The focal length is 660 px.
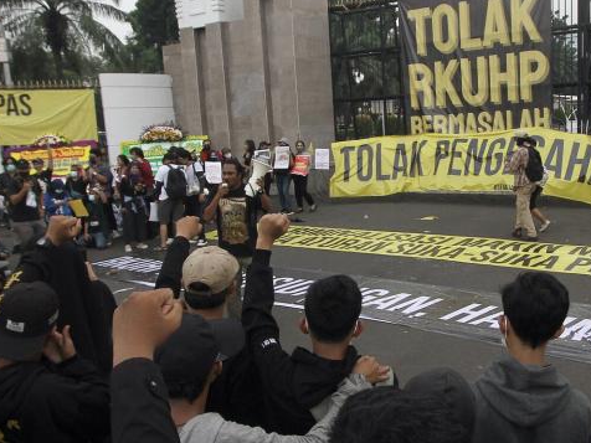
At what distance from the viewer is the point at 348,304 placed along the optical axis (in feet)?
6.95

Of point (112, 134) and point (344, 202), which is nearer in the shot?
point (344, 202)

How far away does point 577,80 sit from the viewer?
13.4 m

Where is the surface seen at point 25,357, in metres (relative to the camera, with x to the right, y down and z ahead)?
(-0.97, 0.50, 2.46)

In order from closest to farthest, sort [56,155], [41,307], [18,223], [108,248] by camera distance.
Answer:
[41,307] < [18,223] < [108,248] < [56,155]

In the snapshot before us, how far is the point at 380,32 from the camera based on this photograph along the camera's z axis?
1622 cm

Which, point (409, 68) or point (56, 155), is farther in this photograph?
point (56, 155)

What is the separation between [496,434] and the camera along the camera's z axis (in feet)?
6.62

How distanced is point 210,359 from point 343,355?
49 cm

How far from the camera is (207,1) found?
18.2 m

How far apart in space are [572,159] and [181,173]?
7.06 m

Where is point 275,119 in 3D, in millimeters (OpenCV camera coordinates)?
(-498, -2621, 17419)

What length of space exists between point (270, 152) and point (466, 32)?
5077mm

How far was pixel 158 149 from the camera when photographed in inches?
783

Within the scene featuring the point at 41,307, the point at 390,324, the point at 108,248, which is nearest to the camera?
the point at 41,307

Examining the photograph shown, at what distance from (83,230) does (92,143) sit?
876 cm

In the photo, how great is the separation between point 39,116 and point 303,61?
20.9ft

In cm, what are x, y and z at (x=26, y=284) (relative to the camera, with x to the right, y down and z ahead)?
(-101, 24, 257)

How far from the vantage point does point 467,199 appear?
13.8 m

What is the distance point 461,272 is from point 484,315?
6.01ft

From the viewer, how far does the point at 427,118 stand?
1551cm

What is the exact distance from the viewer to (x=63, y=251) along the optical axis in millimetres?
3597

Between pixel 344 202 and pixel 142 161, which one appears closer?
pixel 142 161
